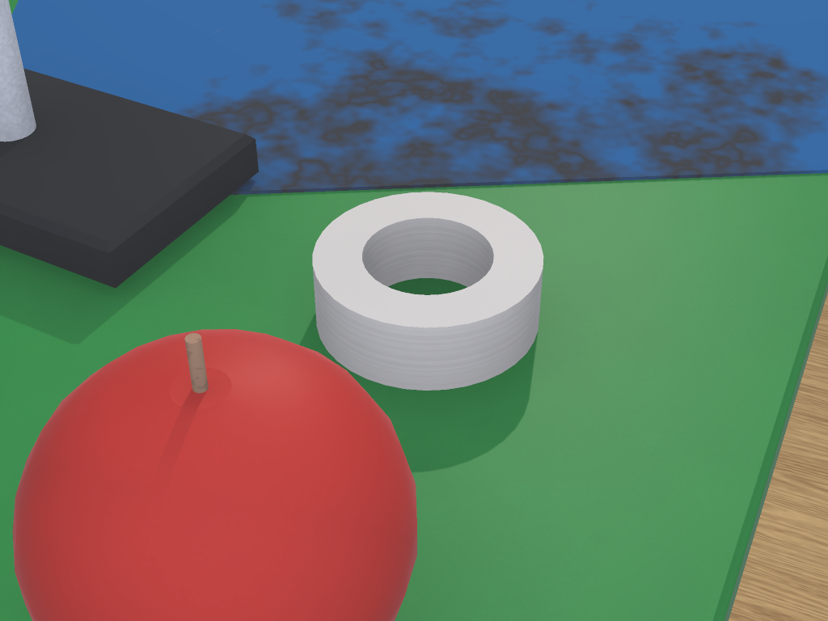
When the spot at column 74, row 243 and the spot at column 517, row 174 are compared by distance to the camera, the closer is the spot at column 74, row 243.
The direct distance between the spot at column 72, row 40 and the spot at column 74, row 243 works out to 145 millimetres.
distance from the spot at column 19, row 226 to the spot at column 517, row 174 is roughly 141 millimetres
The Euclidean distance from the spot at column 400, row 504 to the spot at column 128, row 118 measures 196 millimetres.
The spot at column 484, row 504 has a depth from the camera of 258 millimetres.
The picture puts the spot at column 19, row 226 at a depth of 319 millimetres.
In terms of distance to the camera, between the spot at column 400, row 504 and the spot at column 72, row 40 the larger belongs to the spot at column 72, row 40.
